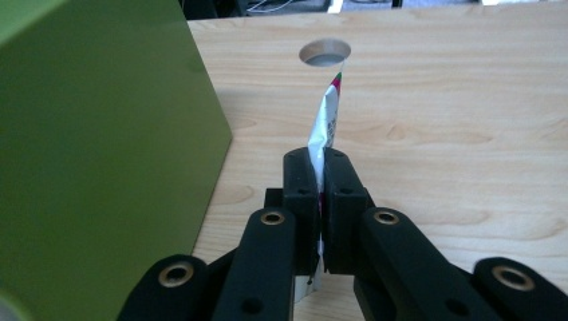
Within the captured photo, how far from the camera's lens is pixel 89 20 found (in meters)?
0.098

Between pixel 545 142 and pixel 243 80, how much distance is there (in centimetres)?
22.8

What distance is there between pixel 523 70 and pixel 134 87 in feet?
0.872

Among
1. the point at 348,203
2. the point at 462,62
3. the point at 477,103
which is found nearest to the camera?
the point at 348,203

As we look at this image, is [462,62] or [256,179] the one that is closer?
[256,179]

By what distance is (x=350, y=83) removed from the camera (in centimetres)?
24.3

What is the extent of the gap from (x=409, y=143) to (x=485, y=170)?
4.6 cm

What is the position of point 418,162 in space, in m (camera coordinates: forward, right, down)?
(0.182, 0.085, 0.001)

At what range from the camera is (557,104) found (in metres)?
0.193

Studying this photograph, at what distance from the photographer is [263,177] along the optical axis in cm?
19.5

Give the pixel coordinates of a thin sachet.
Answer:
[324,125]

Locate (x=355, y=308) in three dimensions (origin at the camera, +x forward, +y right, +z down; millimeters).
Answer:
(135, 34, 69)

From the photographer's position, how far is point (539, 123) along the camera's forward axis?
186 mm

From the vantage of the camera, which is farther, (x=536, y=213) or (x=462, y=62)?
(x=462, y=62)

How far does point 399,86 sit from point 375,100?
2.5 centimetres

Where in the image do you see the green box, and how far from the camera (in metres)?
[101, 147], 0.104 metres

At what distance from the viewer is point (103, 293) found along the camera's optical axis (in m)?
0.108

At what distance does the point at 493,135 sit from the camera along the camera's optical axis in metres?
0.186

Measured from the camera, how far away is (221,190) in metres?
0.194
